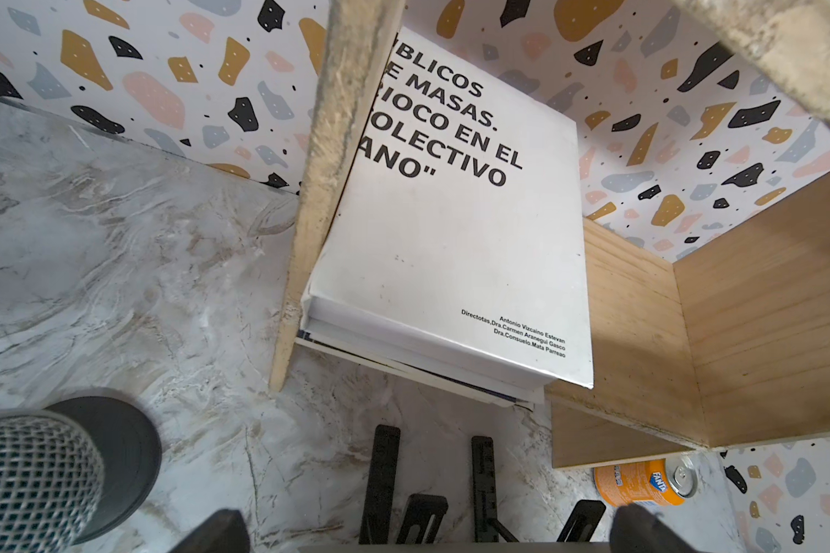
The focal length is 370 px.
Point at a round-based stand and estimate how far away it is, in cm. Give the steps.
Pixel: (121, 430)
Endpoints: (97, 396), (123, 521)
Apparent size = sqrt((123 - 97)^2 + (521 - 396)^2) = 128 px
Real size: about 10.4 cm
Distance = focal length * real size / apparent size = 370 * 10.4 / 128 = 30.1 cm
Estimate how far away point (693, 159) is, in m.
0.466
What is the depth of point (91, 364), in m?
0.349
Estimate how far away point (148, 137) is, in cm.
45.4
